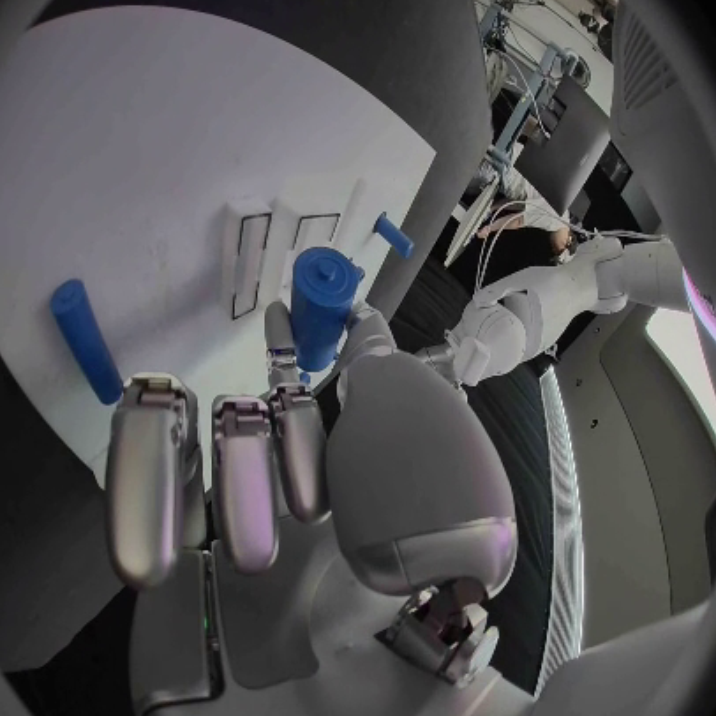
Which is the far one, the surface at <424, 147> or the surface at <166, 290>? The surface at <424, 147>.
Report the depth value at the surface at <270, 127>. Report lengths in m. 0.088m.
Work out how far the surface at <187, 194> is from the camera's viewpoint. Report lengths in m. 0.075m.
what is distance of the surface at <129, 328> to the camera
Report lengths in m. 0.079m.
